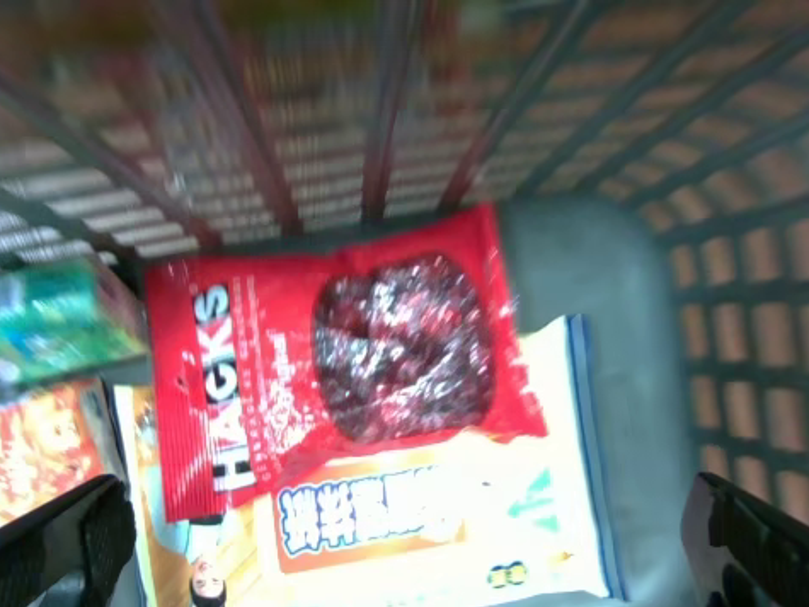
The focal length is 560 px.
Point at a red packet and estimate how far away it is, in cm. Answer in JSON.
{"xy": [329, 367], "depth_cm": 25.4}
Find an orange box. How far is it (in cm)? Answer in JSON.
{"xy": [9, 462], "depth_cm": 22.8}
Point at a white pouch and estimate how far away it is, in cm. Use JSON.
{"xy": [545, 495], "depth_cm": 27.0}
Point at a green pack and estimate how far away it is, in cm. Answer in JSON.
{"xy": [16, 326], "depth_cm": 20.8}
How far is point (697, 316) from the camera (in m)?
0.25
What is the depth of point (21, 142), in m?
0.12
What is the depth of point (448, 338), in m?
0.25
